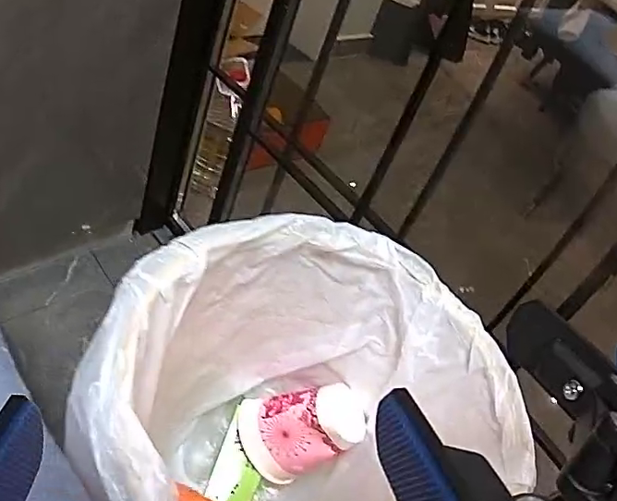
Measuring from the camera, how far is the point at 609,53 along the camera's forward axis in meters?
0.50

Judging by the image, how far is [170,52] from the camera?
90.7 cm

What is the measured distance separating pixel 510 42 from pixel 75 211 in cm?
83.2

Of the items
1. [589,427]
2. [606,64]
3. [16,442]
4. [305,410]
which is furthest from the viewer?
[606,64]

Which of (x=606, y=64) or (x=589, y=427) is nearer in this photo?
(x=589, y=427)

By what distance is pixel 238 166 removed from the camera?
0.96 m

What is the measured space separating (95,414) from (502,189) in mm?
548

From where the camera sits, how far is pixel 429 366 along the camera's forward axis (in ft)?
1.27

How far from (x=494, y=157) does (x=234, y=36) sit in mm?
550

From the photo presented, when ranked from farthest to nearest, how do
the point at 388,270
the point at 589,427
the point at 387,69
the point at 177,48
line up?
the point at 177,48, the point at 387,69, the point at 388,270, the point at 589,427

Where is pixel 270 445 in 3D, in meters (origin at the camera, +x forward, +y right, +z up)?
(0.426, -0.026, -0.151)

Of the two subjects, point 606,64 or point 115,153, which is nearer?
point 606,64

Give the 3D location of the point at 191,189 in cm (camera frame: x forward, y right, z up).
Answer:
(119.8, -24.9, 13.2)

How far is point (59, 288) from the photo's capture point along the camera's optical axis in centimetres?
109.5

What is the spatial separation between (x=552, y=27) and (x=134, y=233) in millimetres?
965

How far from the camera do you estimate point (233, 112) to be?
1.04 m

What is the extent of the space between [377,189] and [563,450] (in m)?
0.44

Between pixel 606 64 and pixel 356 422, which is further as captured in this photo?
pixel 606 64

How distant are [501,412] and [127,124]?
0.84 m

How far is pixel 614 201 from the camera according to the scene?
0.55 meters

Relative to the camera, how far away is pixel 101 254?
3.886ft

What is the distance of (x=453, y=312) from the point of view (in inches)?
14.61

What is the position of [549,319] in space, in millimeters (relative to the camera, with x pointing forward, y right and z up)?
(153, 70, -19)
